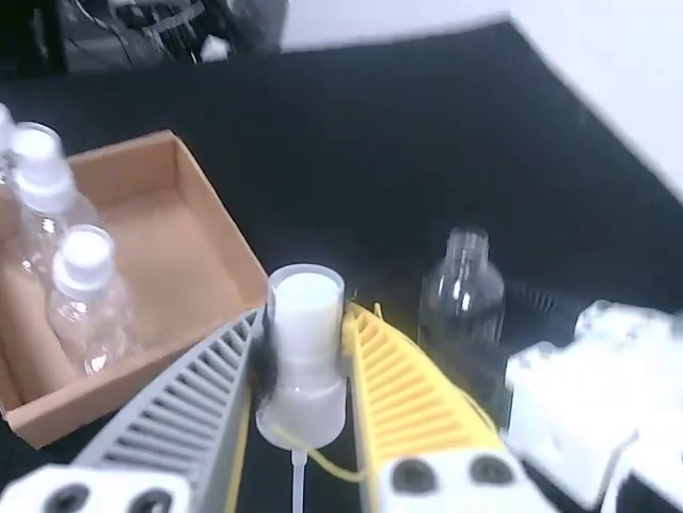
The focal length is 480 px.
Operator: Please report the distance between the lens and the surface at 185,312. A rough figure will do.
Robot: 36 centimeters.
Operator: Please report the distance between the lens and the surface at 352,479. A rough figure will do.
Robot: 32 centimeters.
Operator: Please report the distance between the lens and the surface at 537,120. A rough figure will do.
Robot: 65 centimeters.
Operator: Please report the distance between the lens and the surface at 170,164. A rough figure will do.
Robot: 41 centimeters.
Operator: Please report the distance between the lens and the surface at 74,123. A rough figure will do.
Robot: 45 centimeters.
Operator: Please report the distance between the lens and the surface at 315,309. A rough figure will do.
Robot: 12 centimeters.
